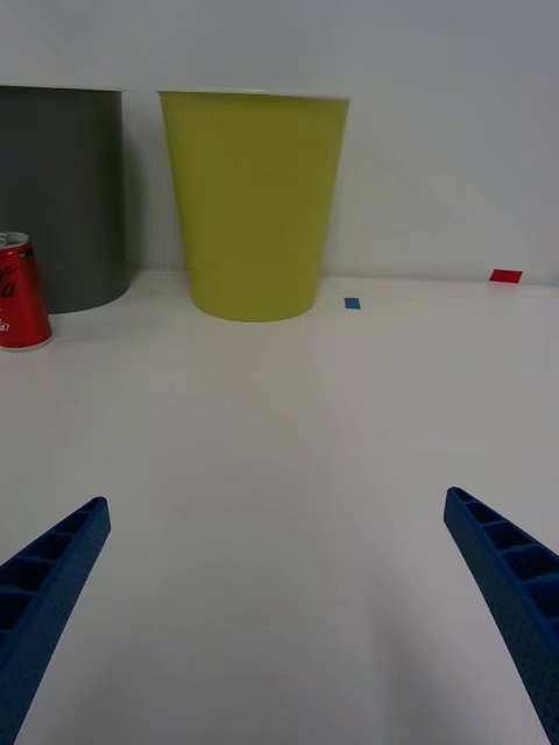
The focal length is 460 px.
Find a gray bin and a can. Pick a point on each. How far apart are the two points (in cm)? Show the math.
Gray bin: pixel (58, 191), depth ≈ 46.3 cm
Can: pixel (20, 290), depth ≈ 42.1 cm
Difference across the image ≈ 11.0 cm
Depth difference = 46.3 − 42.1 = 4.2 cm
Total distance = √(difference across the image² + depth difference²) = √(11.0² + 4.2²) = 11.8 cm
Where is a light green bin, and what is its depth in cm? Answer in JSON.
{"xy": [254, 198], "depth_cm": 44.4}
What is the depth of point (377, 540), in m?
0.27
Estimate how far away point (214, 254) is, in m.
0.49
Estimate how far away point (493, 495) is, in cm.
30.4
